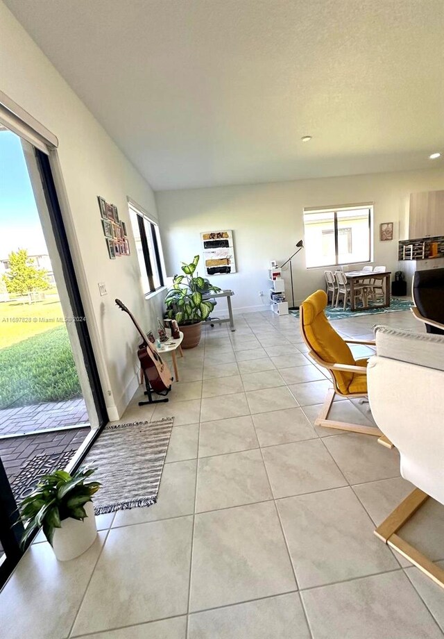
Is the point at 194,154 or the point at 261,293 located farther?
the point at 261,293

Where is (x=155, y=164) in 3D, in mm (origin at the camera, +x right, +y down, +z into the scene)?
(-1019, -2384, 3945)

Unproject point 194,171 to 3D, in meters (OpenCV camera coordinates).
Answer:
(-0.48, -2.58, 4.50)

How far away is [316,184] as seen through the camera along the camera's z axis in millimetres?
5750

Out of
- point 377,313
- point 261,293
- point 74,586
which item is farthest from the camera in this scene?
point 261,293

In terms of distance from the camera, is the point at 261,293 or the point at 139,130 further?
the point at 261,293

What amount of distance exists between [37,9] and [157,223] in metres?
4.00

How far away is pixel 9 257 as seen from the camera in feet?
4.98

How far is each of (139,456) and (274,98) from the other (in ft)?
11.3

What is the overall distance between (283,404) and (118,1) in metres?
2.91

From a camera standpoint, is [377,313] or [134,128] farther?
[377,313]

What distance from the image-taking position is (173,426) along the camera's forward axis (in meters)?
2.13

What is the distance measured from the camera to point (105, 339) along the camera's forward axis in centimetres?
226

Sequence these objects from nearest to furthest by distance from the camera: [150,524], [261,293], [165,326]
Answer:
1. [150,524]
2. [165,326]
3. [261,293]

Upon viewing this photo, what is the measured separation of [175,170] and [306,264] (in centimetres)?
353

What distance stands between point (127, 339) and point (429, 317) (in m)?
3.09

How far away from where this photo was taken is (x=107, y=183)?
274cm

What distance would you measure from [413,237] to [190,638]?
297 inches

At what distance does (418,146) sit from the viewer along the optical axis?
14.3ft

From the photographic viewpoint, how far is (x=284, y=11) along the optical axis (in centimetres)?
167

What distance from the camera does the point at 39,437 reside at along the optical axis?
202cm

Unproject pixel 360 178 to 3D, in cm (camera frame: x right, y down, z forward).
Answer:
(315, -319, 583)

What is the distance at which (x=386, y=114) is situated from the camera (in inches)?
124
